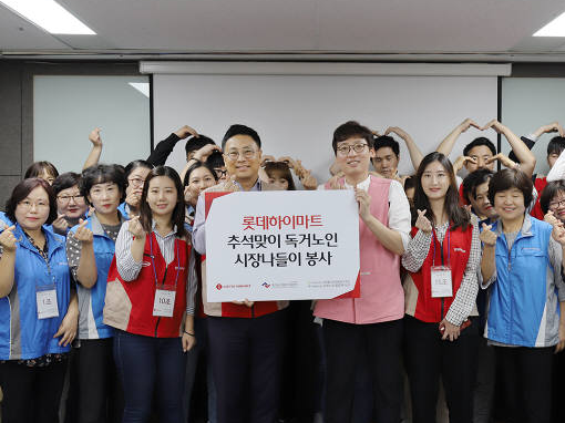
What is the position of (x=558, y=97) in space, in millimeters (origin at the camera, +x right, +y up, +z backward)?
(2465, 1012, -5118)

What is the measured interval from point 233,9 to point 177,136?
148 centimetres

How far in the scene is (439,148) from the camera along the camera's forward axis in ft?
16.2

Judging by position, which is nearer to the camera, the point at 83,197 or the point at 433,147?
the point at 83,197

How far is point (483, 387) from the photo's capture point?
3.34 m

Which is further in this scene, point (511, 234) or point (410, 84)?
point (410, 84)

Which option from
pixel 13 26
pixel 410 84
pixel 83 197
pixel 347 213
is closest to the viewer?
pixel 347 213

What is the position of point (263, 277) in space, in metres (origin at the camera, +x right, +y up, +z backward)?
(-0.08, -0.29, -2.62)

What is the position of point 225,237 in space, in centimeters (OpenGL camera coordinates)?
(-25, -12, -263)

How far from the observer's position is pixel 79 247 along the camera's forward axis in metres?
2.82

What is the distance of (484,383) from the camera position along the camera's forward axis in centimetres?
334

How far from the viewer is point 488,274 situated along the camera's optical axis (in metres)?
2.76

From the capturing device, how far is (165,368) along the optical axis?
9.25 feet

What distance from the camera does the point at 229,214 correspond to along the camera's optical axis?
2.63 meters

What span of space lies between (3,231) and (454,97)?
12.6 feet

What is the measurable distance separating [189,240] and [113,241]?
369mm

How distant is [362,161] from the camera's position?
272 centimetres

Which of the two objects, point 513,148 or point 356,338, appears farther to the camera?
point 513,148

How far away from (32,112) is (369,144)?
3613 mm

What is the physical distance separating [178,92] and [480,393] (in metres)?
3.40

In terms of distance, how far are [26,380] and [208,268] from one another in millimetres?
1012

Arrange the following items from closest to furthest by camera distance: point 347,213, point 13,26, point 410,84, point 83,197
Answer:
point 347,213, point 83,197, point 13,26, point 410,84

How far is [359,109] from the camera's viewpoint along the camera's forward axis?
200 inches
